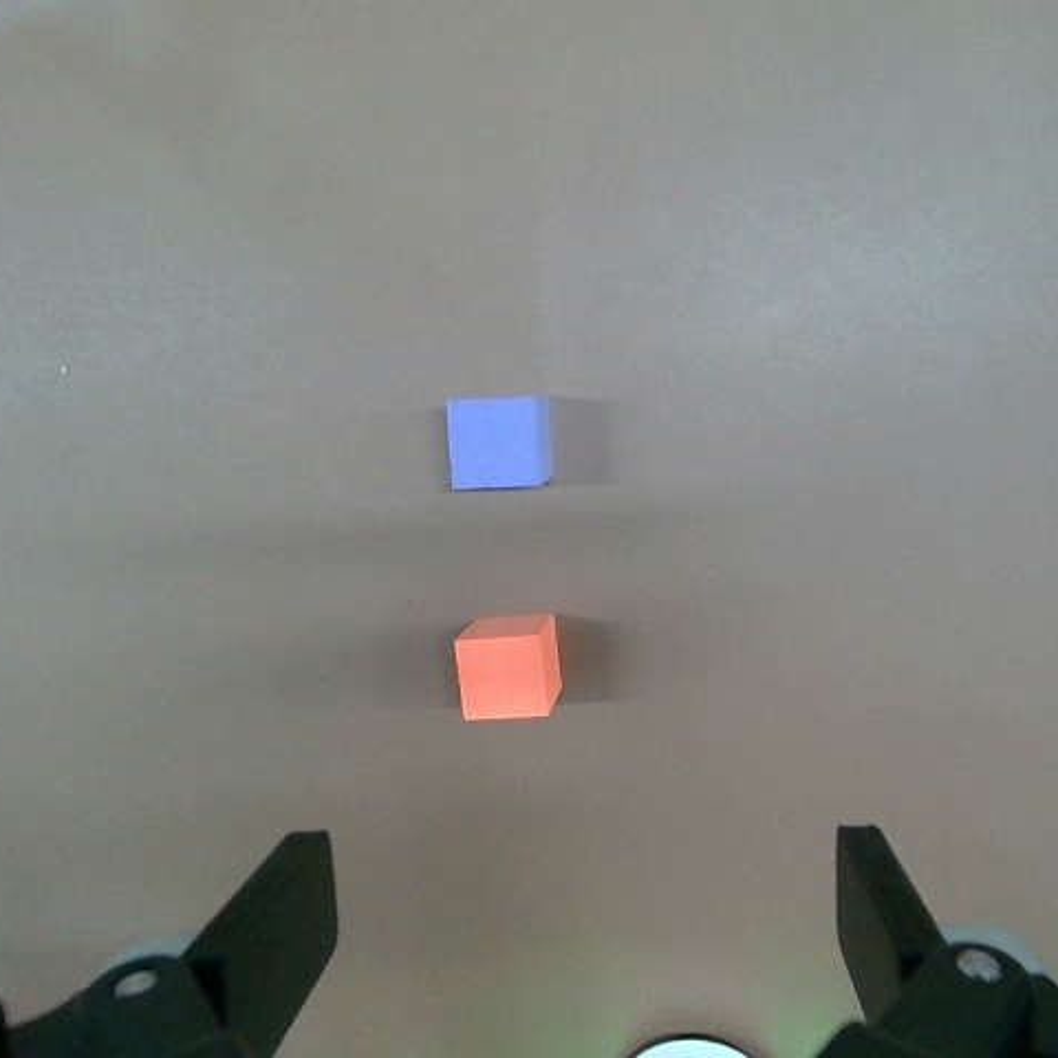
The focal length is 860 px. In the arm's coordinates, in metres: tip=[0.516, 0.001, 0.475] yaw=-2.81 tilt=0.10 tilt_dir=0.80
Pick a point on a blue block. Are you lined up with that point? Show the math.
Blue block: pixel (501, 441)
Going straight down, the gripper lands at: (681, 508)
Gap right in the image ~ -0.118 m
Gap up in the image ~ 0.053 m
Image right, in the arm's axes = (cos(yaw), sin(yaw)) = (cos(-2.81), sin(-2.81)) = (-0.946, -0.326)
Image up, in the arm's axes = (-sin(yaw), cos(yaw)) = (0.326, -0.946)
Move = gap right * image right + gap up * image up = -0.118 * (-0.946, -0.326) + 0.053 * (0.326, -0.946) = (0.129, -0.012) m
New position = tip + move = (0.516, 0.001) + (0.129, -0.012) = (0.645, -0.011) m
Length of the move = sqrt(0.129**2 + (-0.012)**2) = 0.130 m
Lined up (within 0.02 m)? 0.130 >= 0.02, so no
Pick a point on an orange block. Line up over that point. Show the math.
Orange block: pixel (508, 655)
Going straight down, the gripper lands at: (681, 508)
Gap right in the image ~ -0.121 m
Gap up in the image ~ -0.098 m
Image right, in the arm's axes = (cos(yaw), sin(yaw)) = (cos(-2.81), sin(-2.81)) = (-0.946, -0.326)
Image up, in the arm's axes = (-sin(yaw), cos(yaw)) = (0.326, -0.946)
Move = gap right * image right + gap up * image up = -0.121 * (-0.946, -0.326) + (-0.098) * (0.326, -0.946) = (0.083, 0.132) m
New position = tip + move = (0.516, 0.001) + (0.083, 0.132) = (0.599, 0.133) m
Length of the move = sqrt(0.083**2 + 0.132**2) = 0.156 m
Lined up already (within 0.02 m)? 0.156 >= 0.02, so no
